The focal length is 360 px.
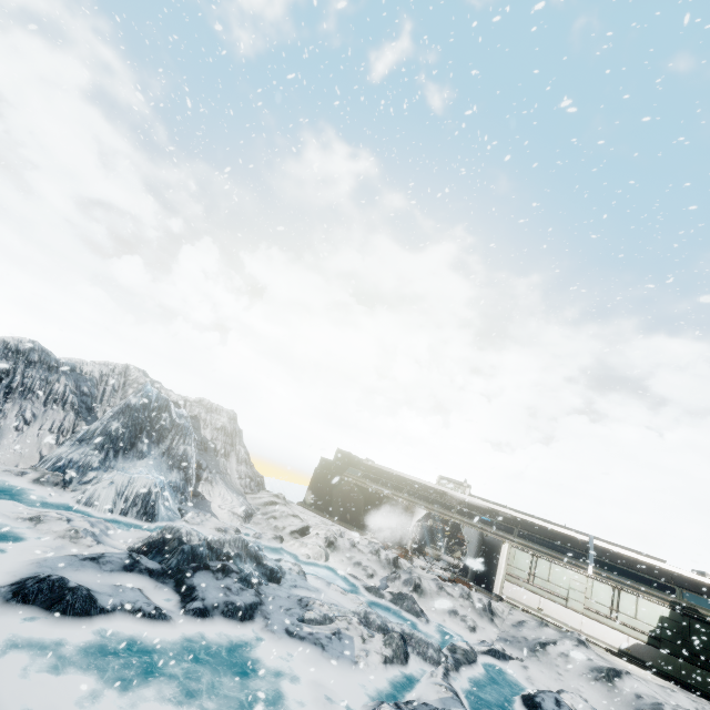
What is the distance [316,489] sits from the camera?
27.0m

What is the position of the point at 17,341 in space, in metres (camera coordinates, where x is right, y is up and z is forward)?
(-17.37, 0.71, 18.25)

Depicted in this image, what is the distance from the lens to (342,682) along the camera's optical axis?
873 centimetres

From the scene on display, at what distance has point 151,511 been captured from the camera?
14.6 m

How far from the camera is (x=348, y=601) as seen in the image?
1380 cm

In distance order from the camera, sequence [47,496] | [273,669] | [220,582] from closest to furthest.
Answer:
[273,669] → [220,582] → [47,496]

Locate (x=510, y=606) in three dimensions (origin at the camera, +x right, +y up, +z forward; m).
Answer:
(8.25, -13.29, 18.78)

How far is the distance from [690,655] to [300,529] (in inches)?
724

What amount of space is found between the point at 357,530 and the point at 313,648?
47.7ft

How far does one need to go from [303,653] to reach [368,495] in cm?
1593

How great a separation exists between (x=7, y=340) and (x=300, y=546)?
59.1 ft

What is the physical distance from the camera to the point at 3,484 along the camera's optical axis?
43.4 feet

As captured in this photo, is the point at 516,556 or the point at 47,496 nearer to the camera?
the point at 47,496

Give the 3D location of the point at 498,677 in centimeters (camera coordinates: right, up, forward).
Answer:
(511, -1146, 1262)

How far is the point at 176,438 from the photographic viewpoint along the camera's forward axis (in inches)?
830

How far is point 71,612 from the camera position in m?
7.38

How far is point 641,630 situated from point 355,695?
15.9m

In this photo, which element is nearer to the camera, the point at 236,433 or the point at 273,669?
the point at 273,669

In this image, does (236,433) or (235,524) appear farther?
(236,433)

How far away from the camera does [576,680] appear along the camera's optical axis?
13.2m

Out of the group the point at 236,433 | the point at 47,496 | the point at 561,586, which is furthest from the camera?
the point at 236,433

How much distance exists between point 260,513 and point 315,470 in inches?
267

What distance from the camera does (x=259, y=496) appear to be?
2400 cm
